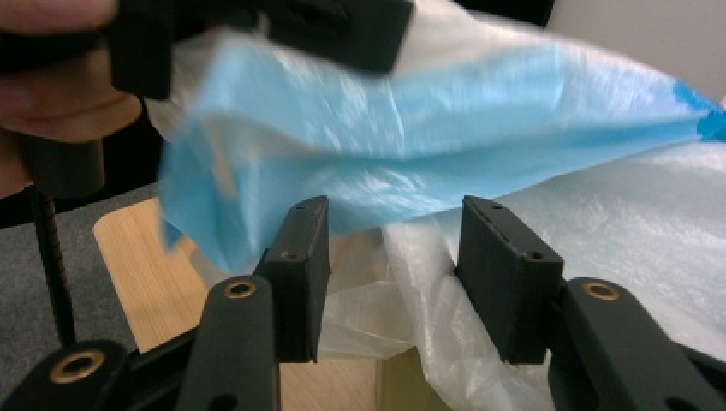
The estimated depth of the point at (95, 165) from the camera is 0.15m.
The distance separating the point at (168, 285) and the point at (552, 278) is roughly 0.34m.
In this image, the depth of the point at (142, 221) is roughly 0.39m.
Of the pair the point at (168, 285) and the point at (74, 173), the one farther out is the point at (168, 285).
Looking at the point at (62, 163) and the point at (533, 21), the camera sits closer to the point at (62, 163).
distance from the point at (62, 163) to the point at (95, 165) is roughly 0.01m
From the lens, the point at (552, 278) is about 0.07m away.
